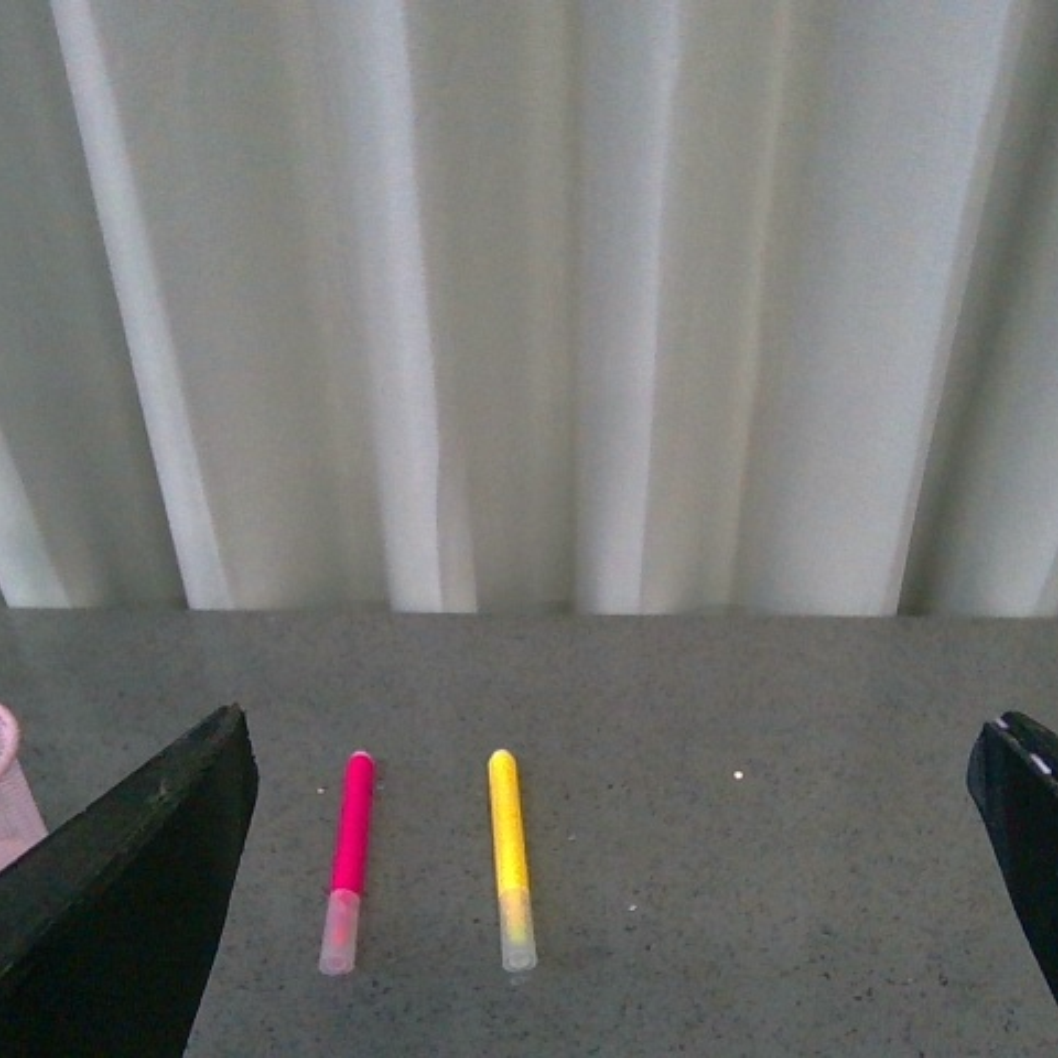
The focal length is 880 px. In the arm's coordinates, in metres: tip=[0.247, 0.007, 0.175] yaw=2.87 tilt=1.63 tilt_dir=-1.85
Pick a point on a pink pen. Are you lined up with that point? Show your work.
Pink pen: pixel (349, 858)
Spot straight below the gripper: below the picture
Offset right in the picture: about -0.105 m
Offset up in the picture: about 0.236 m
Picture right, in the arm's axes = (cos(yaw), sin(yaw)) = (cos(2.87), sin(2.87)) = (-0.963, 0.268)
Picture up, in the arm's axes = (-sin(yaw), cos(yaw)) = (-0.268, -0.963)
Move = offset right * picture right + offset up * picture up = -0.105 * (-0.963, 0.268) + 0.236 * (-0.268, -0.963) = (0.038, -0.255) m
Target = tip + move = (0.247, 0.007) + (0.038, -0.255) = (0.285, -0.248) m
Distance to move = sqrt(0.038^2 + (-0.255)^2) = 0.258 m
Lined up (within 0.02 m)? 0.258 >= 0.02, so no
